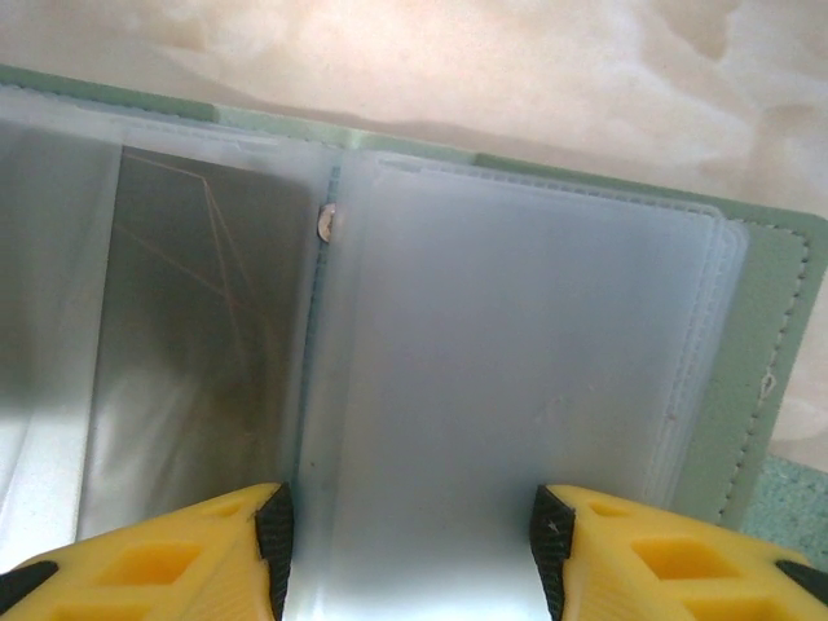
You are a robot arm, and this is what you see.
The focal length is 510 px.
Quick question: the empty-looking sleeve located at (x=518, y=364) or the card holder located at (x=763, y=337), which is closer to the gripper's fingertips?
=> empty-looking sleeve
In camera-relative terms, what left/right, up/down and forward/back movement carries the small rivet located at (x=326, y=224) to the position of the card holder located at (x=763, y=337)? Answer in cm. A rough figure will do.
=> right by 8, down by 2, forward by 0
In the picture, is the small rivet located at (x=326, y=224) further left or further right than the dark grey card located at (x=196, y=337)?
=> right
Considering only the image's vertical axis, to reach the small rivet located at (x=326, y=224), which way does the dark grey card located at (x=196, y=337) need to move?
=> up
